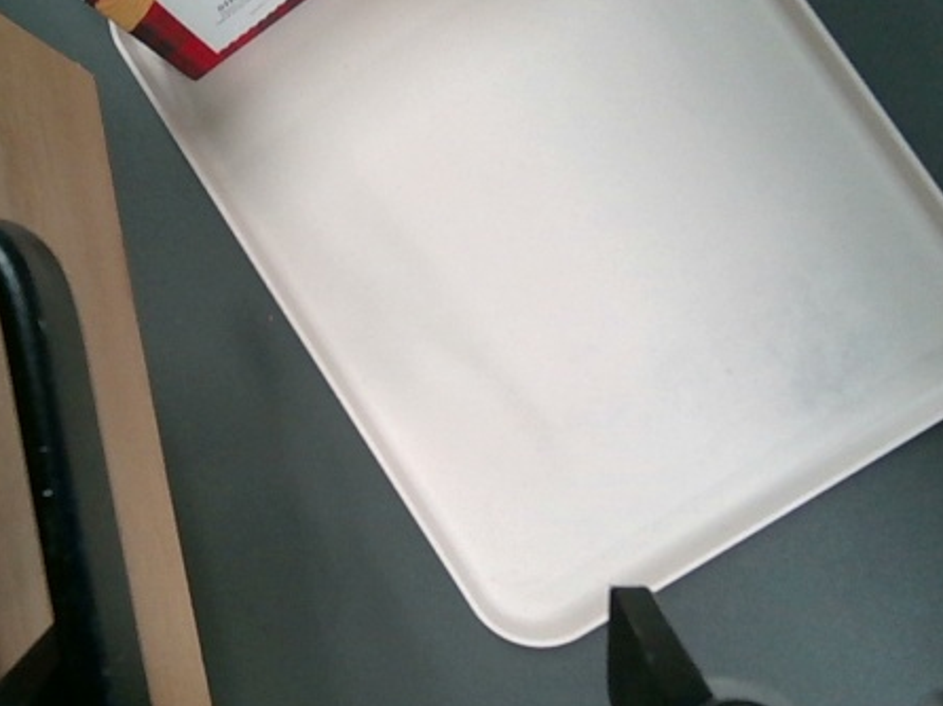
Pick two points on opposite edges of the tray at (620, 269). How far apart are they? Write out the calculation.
Physical size ≈ 26.9 cm
Edge pixels: (317, 360), (827, 38)
Size in pixels = √((827 − 317)² + (360 − 38)²) = 603 px
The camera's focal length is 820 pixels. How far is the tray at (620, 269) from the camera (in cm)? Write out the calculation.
Depth = focal length × physical size ÷ size in pixels = 820 × 26.9 ÷ 603 = 36.6 cm
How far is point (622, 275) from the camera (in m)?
0.37
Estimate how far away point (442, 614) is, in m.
0.38
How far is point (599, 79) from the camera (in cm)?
37.1
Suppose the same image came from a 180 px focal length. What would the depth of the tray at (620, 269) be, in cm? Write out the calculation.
Depth = focal length × physical size ÷ size in pixels = 180 × 26.9 ÷ 603 = 8.0 cm
